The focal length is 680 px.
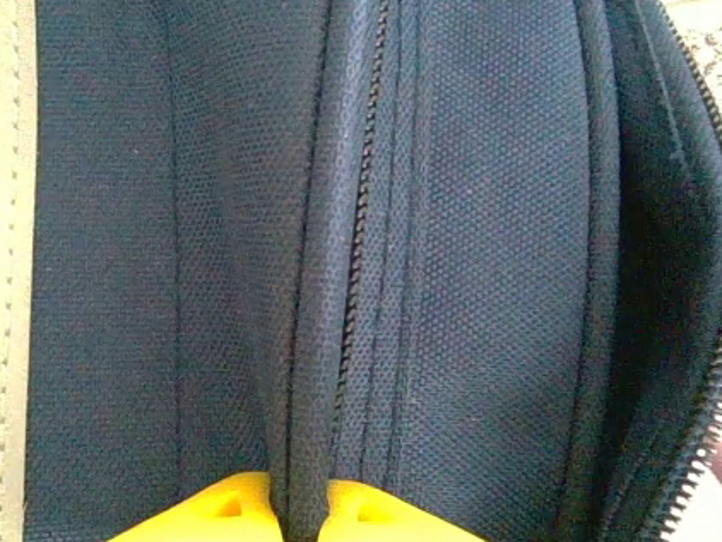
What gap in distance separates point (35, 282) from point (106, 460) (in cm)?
3.1

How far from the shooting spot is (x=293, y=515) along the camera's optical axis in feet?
0.26

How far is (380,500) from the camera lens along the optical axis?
0.278 feet

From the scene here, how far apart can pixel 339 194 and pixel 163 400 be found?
0.05 metres

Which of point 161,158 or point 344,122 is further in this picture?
point 161,158

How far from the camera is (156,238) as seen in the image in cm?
10.6

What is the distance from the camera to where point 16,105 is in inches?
4.21

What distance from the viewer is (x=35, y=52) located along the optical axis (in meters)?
0.11

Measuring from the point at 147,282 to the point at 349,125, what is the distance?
4.7 cm

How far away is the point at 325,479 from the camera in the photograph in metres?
0.08

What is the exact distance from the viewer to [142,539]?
7.1cm

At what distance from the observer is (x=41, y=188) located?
106 millimetres

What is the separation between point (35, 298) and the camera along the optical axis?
0.341 feet

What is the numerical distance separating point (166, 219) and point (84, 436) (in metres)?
0.04

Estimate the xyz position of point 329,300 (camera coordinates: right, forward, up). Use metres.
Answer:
(-0.004, 0.079, -0.003)

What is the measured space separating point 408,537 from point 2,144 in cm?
8.7

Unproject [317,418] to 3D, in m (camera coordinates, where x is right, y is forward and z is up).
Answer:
(-0.005, 0.080, -0.017)

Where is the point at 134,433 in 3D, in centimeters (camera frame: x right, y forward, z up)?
(-3.7, 10.6, -2.6)

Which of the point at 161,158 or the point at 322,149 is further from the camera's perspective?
the point at 161,158
